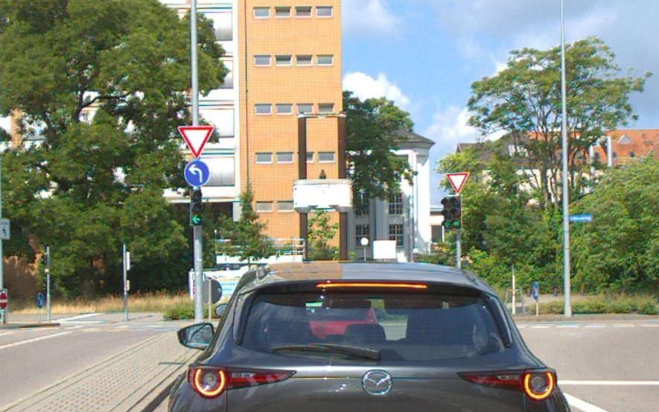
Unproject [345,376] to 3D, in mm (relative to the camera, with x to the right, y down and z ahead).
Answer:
(62, 636, 4680)

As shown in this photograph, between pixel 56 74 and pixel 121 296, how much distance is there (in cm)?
1198

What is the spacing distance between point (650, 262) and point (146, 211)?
27.1 metres

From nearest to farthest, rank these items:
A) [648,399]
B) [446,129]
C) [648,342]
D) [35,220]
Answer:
1. [648,399]
2. [648,342]
3. [446,129]
4. [35,220]

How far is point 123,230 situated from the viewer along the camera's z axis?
67.2 m

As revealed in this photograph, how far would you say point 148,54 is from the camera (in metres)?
66.9

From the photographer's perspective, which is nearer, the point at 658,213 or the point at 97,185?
the point at 658,213

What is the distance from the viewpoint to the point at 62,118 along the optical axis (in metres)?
64.8

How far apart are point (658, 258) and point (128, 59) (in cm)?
2992

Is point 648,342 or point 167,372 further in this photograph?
point 648,342

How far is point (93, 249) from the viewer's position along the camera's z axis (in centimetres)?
6508

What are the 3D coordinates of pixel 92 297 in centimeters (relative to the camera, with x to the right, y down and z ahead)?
(-1397, 514, 7059)

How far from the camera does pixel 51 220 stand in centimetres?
6482

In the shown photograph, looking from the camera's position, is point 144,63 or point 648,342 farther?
point 144,63

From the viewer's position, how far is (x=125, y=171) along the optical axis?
76.5 m

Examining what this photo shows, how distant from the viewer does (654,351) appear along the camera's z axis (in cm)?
2314

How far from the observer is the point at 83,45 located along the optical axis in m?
66.4

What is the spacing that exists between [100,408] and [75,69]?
58.2 metres

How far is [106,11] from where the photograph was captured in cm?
6691

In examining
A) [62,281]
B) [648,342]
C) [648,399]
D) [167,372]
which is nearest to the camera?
[648,399]

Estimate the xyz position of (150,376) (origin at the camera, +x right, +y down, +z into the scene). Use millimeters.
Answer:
(-2354, 2133, 15705)

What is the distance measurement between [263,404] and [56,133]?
73.1 meters

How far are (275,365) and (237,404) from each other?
8.0 inches
